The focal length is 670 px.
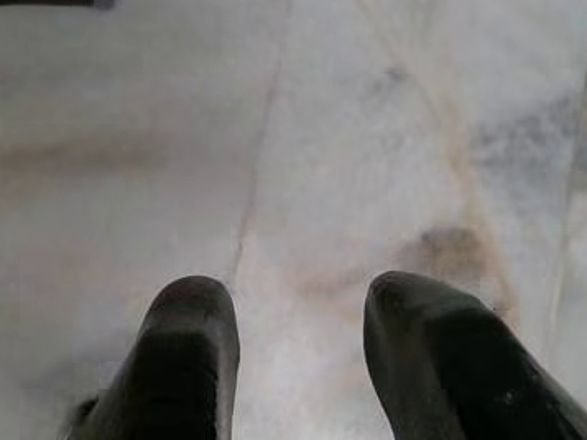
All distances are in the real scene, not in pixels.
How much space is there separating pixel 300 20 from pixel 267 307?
309mm

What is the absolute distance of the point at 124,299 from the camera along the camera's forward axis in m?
0.649

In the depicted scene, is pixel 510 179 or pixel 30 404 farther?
pixel 510 179

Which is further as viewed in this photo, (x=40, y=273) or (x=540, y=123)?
(x=540, y=123)

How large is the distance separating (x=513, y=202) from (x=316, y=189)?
0.685 ft

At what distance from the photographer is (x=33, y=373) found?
0.626 m

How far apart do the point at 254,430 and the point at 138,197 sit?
0.261 meters

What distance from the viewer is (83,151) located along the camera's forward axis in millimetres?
667

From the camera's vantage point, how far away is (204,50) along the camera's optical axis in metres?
0.703

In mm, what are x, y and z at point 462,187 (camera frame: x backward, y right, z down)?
(-715, 176, -33)

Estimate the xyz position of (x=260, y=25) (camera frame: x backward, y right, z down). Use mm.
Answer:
(-716, -36, -207)

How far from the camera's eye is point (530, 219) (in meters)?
0.718

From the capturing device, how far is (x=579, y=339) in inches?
27.80

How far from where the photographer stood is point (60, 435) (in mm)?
621

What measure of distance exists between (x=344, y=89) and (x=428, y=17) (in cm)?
12.5

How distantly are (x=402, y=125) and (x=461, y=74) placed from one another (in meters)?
0.087

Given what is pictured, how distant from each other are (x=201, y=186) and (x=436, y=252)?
9.93 inches

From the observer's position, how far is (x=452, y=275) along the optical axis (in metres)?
0.698

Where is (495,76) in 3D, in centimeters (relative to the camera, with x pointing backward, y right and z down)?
(-74.0, 21.5, -15.4)

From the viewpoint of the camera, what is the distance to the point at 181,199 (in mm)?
673

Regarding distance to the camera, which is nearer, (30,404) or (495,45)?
(30,404)
